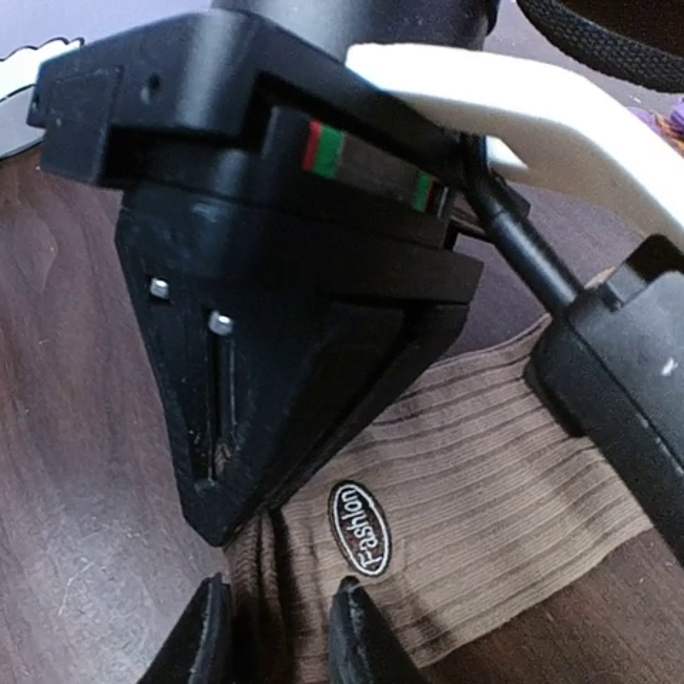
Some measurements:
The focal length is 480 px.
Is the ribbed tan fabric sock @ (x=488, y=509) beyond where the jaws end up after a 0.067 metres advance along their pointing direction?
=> No
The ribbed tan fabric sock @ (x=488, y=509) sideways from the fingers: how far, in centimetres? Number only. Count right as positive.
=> 5.9
